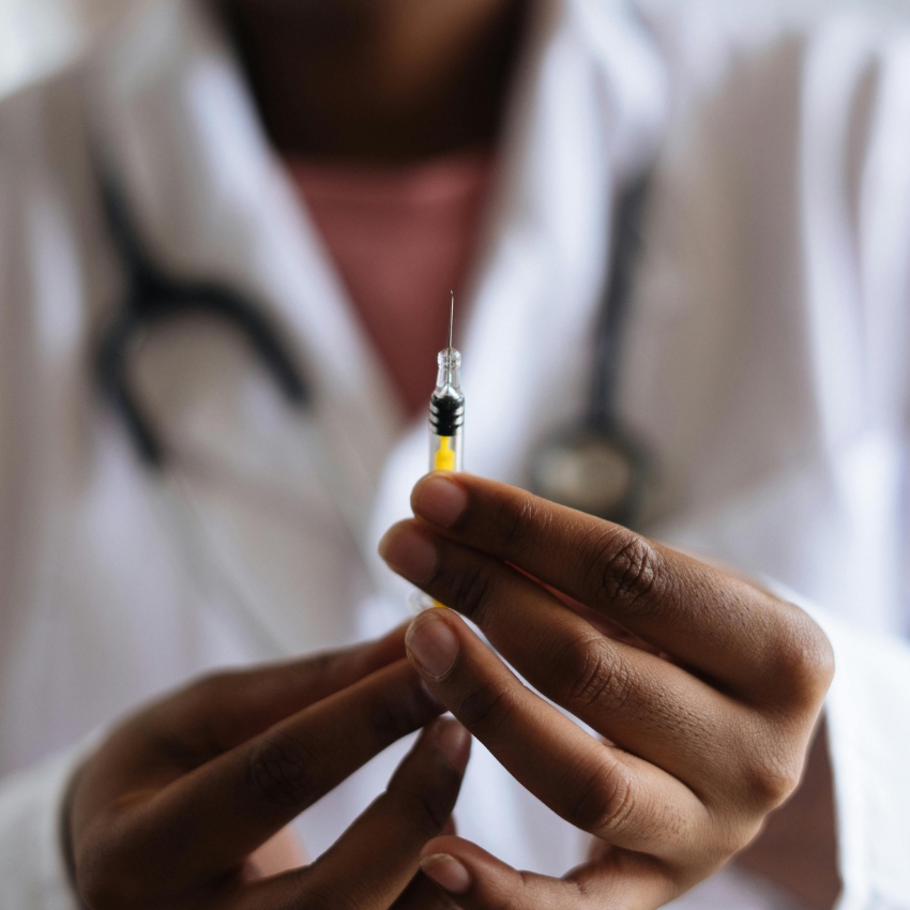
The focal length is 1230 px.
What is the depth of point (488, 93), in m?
0.494
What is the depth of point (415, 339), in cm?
48.4
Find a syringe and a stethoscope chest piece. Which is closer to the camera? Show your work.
Syringe: at (446, 407), depth ≈ 30.3 cm
Stethoscope chest piece: at (594, 473), depth ≈ 44.3 cm
Comparison: 30.3 < 44.3
Answer: syringe
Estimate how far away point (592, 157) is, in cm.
46.1
